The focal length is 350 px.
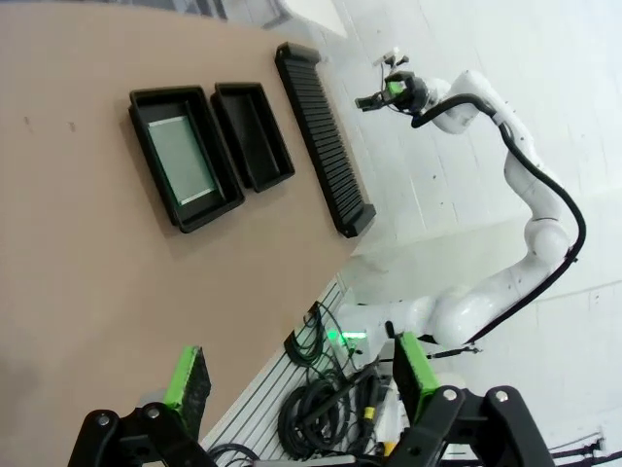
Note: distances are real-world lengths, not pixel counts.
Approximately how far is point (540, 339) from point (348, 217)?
1.875 m

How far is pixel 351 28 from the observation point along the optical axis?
66.67 inches

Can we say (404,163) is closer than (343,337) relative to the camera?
No

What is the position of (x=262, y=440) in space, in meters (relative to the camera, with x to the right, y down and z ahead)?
(-0.100, 0.430, 0.662)

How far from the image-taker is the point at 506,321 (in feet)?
6.338

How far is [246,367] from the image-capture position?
1.571 feet

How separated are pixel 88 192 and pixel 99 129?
7.8 centimetres

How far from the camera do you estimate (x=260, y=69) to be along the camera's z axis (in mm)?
671

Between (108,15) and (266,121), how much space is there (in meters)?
0.340

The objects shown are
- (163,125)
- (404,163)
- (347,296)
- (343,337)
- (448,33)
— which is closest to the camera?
(163,125)

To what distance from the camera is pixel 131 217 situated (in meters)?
0.367

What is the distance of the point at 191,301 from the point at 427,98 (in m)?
0.672

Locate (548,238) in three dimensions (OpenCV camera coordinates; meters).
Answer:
(0.532, 0.001, 0.660)

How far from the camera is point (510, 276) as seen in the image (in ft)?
2.520

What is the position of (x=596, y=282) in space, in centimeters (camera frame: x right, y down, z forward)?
(166.6, 25.7, 155.2)

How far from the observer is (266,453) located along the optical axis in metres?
0.656

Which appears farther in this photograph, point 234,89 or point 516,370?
point 516,370

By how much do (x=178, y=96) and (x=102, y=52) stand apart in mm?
127

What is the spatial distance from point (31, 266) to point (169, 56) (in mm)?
362

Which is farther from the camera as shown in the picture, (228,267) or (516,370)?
(516,370)

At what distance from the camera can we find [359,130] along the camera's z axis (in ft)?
6.242

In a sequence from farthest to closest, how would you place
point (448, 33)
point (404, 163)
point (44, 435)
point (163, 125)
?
point (404, 163)
point (448, 33)
point (163, 125)
point (44, 435)

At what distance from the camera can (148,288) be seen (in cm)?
37.0
